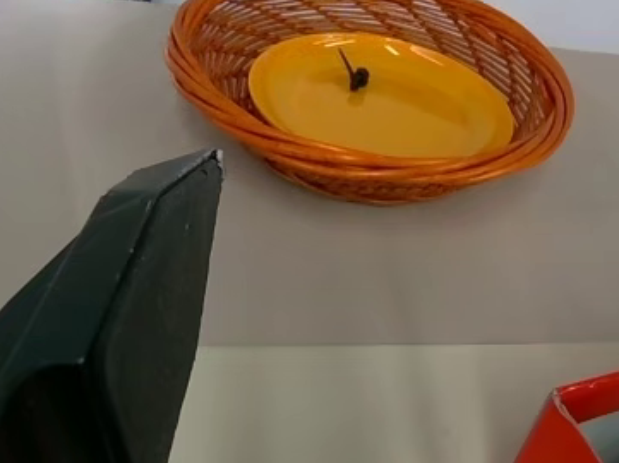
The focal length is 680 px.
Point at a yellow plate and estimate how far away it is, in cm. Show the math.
Location: (374, 95)
Opposite edges: (251, 73), (513, 118)
Span in pixels = √((513 − 251)² + (118 − 73)²) = 266 px
True span ≈ 18.4 cm
Distance from the camera = focal length × true span / span in pixels = 680 × 18.4 / 266 = 47.0 cm
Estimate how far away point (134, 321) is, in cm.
6.8
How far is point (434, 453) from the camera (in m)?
0.29
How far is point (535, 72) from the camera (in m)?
0.49
